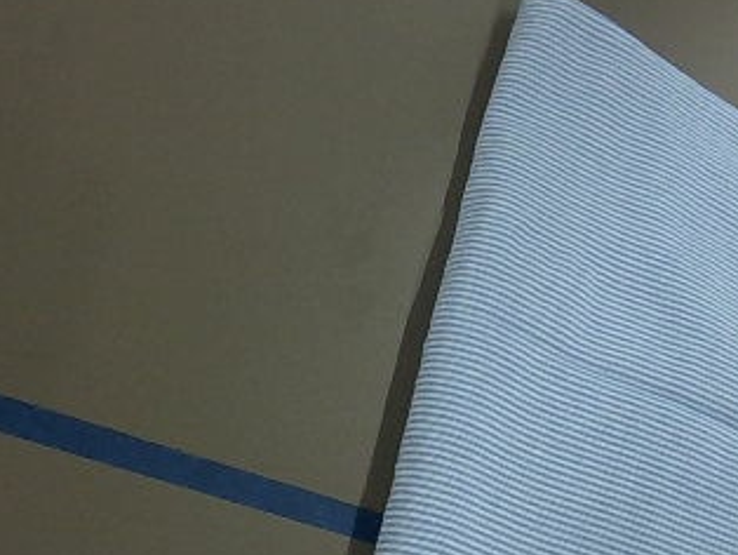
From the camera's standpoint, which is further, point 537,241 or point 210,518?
point 537,241

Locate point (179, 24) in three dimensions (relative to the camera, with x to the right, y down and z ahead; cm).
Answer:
(-6.0, -8.0, 35.9)

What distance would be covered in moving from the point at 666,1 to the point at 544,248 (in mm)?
135

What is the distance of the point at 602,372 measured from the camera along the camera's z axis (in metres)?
0.381

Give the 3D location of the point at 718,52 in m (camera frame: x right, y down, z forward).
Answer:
(0.145, -0.093, 0.453)

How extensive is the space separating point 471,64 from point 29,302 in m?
0.179

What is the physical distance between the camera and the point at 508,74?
40.0 centimetres

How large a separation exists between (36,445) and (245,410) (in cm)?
6.1

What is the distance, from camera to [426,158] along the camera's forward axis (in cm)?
38.2

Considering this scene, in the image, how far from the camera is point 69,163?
33.2 centimetres

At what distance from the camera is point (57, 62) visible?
340 millimetres

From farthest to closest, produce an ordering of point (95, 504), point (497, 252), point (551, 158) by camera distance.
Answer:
1. point (551, 158)
2. point (497, 252)
3. point (95, 504)

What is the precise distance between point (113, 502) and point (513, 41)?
218 millimetres

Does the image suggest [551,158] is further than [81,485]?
Yes

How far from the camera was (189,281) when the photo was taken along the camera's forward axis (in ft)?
1.101

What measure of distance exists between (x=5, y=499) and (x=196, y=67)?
0.480 ft

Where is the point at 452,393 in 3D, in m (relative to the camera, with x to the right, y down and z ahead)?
(0.027, 0.038, 0.352)

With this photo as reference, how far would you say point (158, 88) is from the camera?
1.149ft

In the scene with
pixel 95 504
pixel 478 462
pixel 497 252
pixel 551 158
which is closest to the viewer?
pixel 95 504

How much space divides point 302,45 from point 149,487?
0.512ft

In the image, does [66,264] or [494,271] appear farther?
[494,271]

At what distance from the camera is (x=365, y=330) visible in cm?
35.4

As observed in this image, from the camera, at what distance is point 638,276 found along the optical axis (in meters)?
0.399
